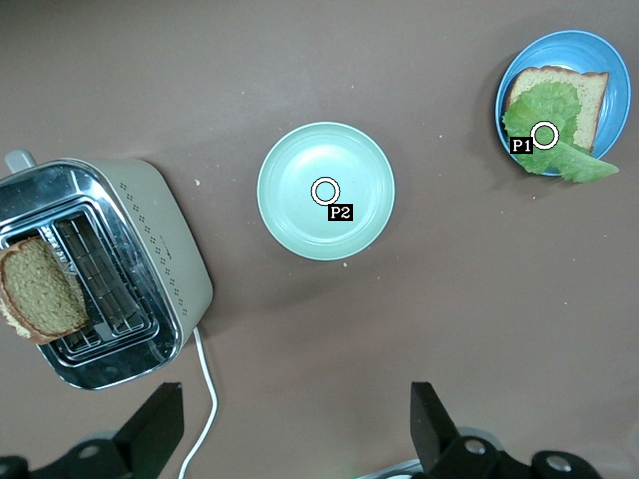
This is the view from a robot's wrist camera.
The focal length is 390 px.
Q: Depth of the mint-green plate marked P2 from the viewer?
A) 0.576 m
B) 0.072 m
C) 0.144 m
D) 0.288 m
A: A) 0.576 m
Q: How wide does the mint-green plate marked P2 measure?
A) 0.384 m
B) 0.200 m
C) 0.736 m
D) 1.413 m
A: B) 0.200 m
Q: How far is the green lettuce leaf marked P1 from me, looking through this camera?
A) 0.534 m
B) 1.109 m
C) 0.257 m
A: A) 0.534 m
